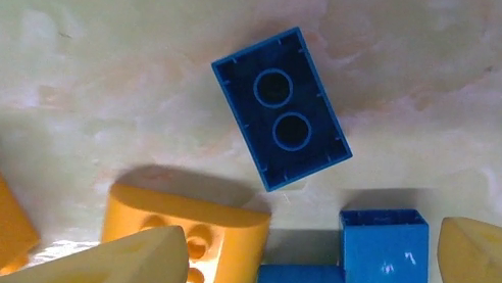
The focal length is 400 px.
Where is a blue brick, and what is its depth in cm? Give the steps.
Position in the image: (271, 84)
Edge pixels: (254, 45), (309, 174)
Size in the image = sqrt((309 - 254)**2 + (174 - 45)**2) = 140 px
True size ~ 4.7 cm
Distance from the camera = focal length * true size / size in the image = 400 * 4.7 / 140 = 13.4 cm
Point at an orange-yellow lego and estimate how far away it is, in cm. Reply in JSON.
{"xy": [6, 234], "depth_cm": 14.4}
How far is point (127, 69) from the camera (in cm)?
15.3
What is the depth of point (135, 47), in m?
0.153
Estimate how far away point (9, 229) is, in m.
0.146
